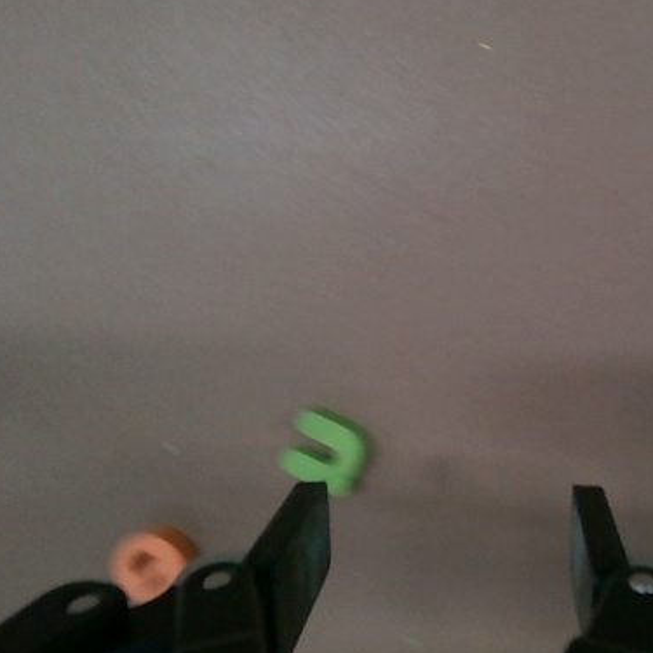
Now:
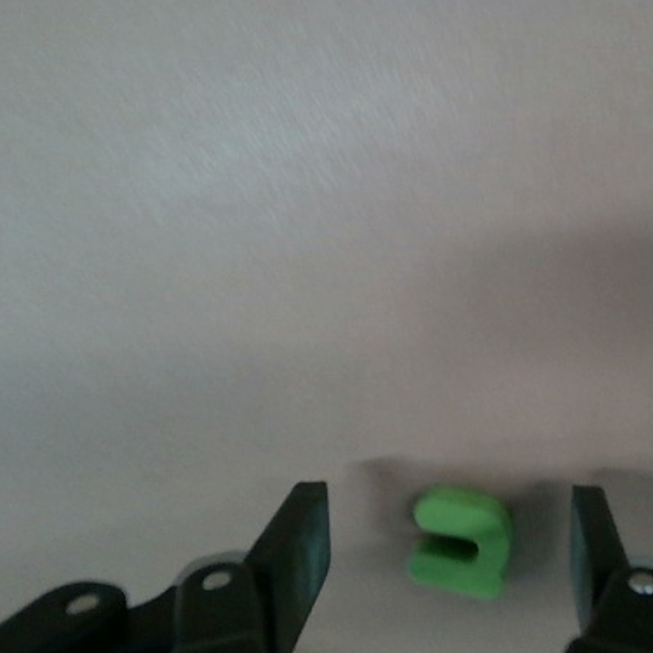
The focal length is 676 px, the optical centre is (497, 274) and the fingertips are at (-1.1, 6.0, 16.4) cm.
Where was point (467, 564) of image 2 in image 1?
[328, 465]
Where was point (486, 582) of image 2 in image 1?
[341, 480]
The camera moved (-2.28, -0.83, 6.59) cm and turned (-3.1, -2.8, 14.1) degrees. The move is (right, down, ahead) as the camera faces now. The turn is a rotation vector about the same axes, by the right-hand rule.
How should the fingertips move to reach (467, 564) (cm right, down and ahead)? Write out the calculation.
Match in image 1: (328, 465)
Lens distortion: small
Without the rotation = (328, 465) rotated by (3.1, 2.8, -14.1) degrees = (410, 455)
Parallax in y = 455 − 564 = -109 px
Pixels from centre = 455 − 274 = 181 px
Depth = (focal length × move down − pixels from centre × move ahead) / parallax = (676 × (-0.83) − 181 × 6.59) / (-109) = (-561.08 − 1192.79) / (-109) = -1753.87 / (-109) = 16.1 cm
Right of the camera = (x − centre x) × depth / focal length = (467 − 497) × 16.1 / 676 = -0.7 cm
Down from the camera = (y − centre y) × depth / focal length = (564 − 274) × 16.1 / 676 = 6.9 cm
Offset = (right, down, depth) − fingertips = (-0.7, 6.9, 16.1) − (-1.1, 6.0, 16.4) = (0.4, 0.9, -0.3) cm
Between the fingers? yes
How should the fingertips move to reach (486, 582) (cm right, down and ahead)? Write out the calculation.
Match in image 1: (341, 480)
Lens distortion: small
Without the rotation = (341, 480) rotated by (3.1, 2.8, -14.1) degrees = (426, 466)
Parallax in y = 466 − 582 = -116 px
Pixels from centre = 466 − 274 = 192 px
Depth = (focal length × move down − pixels from centre × move ahead) / parallax = (676 × (-0.83) − 192 × 6.59) / (-116) = (-561.08 − 1265.28) / (-116) = -1826.36 / (-116) = 15.7 cm
Right of the camera = (x − centre x) × depth / focal length = (486 − 497) × 15.7 / 676 = -0.3 cm
Down from the camera = (y − centre y) × depth / focal length = (582 − 274) × 15.7 / 676 = 7.2 cm
Offset = (right, down, depth) − fingertips = (-0.3, 7.2, 15.7) − (-1.1, 6.0, 16.4) = (0.8, 1.2, -0.7) cm
Between the fingers? maybe
